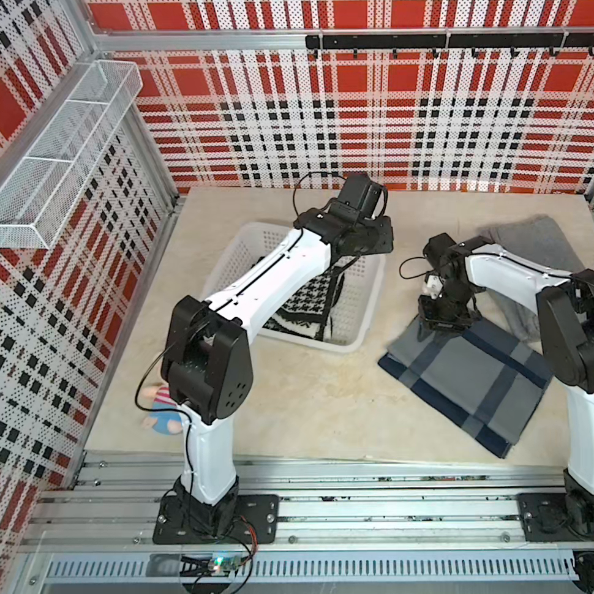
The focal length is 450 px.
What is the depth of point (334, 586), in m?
0.69
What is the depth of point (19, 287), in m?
0.73
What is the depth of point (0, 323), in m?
0.70
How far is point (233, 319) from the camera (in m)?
0.50
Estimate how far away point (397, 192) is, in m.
1.27
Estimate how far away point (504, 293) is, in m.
0.67
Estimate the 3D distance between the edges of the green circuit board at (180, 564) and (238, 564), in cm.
11.7
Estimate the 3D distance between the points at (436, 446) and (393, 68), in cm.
78.2
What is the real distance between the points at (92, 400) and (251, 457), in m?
0.37
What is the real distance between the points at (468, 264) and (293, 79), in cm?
59.3
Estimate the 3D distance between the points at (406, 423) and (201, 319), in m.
0.51
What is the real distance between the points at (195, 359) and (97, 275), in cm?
56.8
